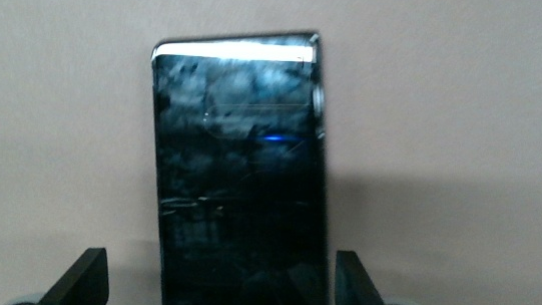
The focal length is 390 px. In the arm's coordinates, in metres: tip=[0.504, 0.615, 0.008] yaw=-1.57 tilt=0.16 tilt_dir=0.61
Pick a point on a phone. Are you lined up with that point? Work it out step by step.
Phone: pixel (240, 99)
Where the gripper would land: (225, 259)
Gap right in the image ≈ 0.008 m
Gap up in the image ≈ 0.068 m
Image right, in the arm's axes = (cos(yaw), sin(yaw)) = (cos(-1.57), sin(-1.57)) = (0.001, -1.000)
Image up, in the arm's axes = (-sin(yaw), cos(yaw)) = (1.000, 0.001)
Move = gap right × image right + gap up × image up = 0.008 × (0.001, -1.000) + 0.068 × (1.000, 0.001) = (0.068, -0.008) m
Goal = tip + move = (0.504, 0.615) + (0.068, -0.008) = (0.572, 0.607) m
Distance to move = √(0.068² + (-0.008)²) = 0.068 m
Lined up (within 0.02 m)? 0.068 ≥ 0.02, so no
